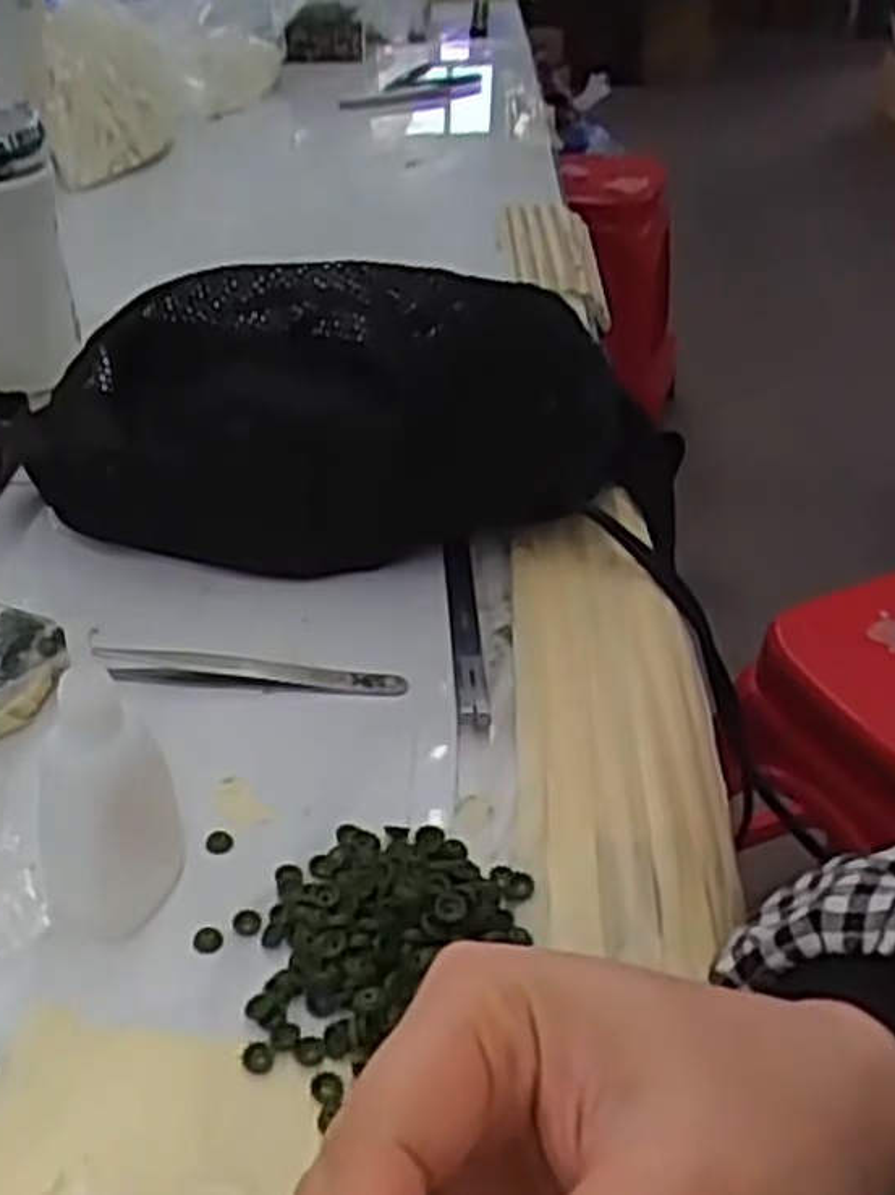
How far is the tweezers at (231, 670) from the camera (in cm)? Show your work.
Opposite edges: (100, 660), (408, 682)
Actual size across the view ≈ 11.3 cm
Apparent size = sqrt((408 - 100)^2 + (682 - 660)^2) = 309 px
Focal length ≈ 1140 px
Distance = focal length * actual size / apparent size = 1140 * 11.3 / 309 = 41.7 cm
